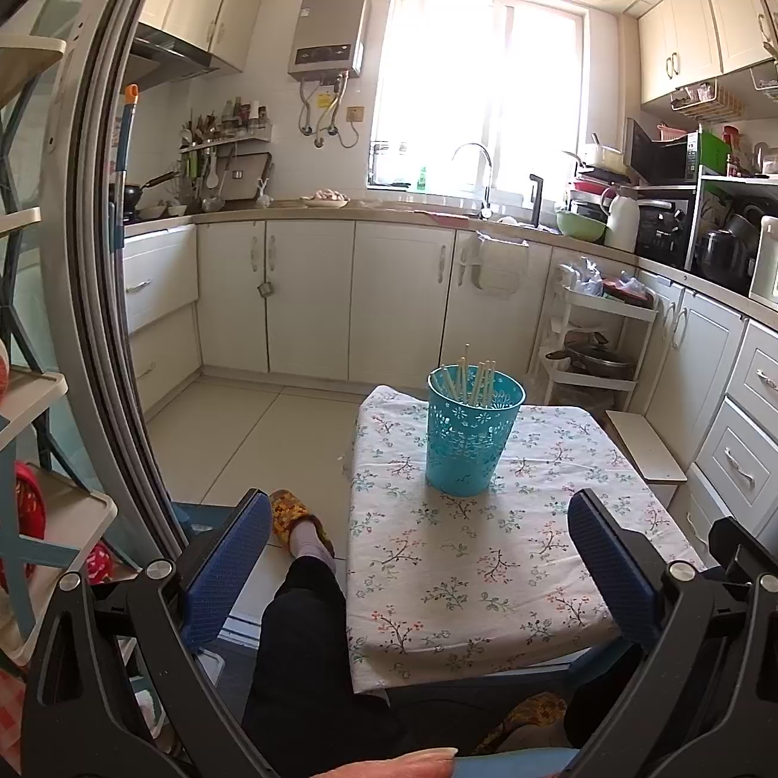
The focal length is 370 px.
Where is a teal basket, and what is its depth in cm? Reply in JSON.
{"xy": [465, 438], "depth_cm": 46.3}
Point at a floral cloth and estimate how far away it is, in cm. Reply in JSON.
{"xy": [458, 587], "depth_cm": 37.2}
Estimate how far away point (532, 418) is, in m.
0.735
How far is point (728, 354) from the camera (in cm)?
72.3
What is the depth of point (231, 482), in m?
1.026
